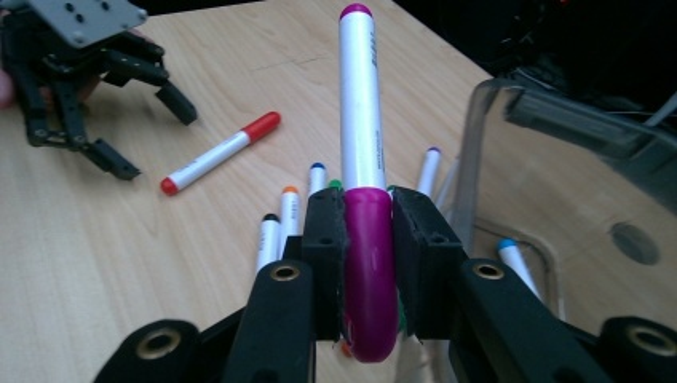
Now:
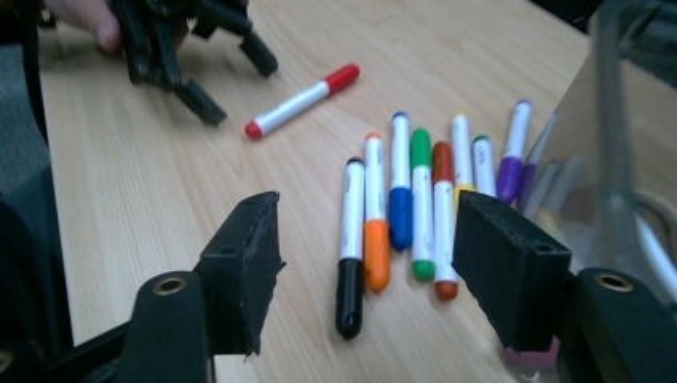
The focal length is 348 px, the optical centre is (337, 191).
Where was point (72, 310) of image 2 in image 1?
out of view
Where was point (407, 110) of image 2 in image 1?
[326, 160]
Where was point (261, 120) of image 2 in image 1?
[177, 175]
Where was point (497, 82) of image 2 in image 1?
[413, 126]
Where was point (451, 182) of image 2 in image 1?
hidden
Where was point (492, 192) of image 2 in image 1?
hidden
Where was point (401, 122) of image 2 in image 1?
[317, 174]
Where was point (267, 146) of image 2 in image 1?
[184, 200]
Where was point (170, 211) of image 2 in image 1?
[75, 279]
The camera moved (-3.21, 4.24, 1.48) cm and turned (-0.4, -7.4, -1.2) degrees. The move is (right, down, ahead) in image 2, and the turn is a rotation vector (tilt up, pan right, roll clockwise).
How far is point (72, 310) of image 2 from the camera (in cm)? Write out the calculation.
Same point in image 1: out of view, so can't triangulate
Depth: about 20.5 cm
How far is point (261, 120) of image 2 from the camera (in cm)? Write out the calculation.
Same point in image 1: (177, 175)
Lens distortion: small
Corrected for the turn = (177, 175) rotated by (0.4, 7.4, 1.2) degrees = (229, 171)
Parallax in y = 171 - 120 = 51 px
Pixels from centre = 171 - 191 = -20 px
Depth = (focal length * move down - pixels from centre * move ahead) / parallax = (348 * 4.24 - (-20) * 1.48) / 51 = (1475.52 - (-29.6)) / 51 = 1505.12 / 51 = 29.5 cm
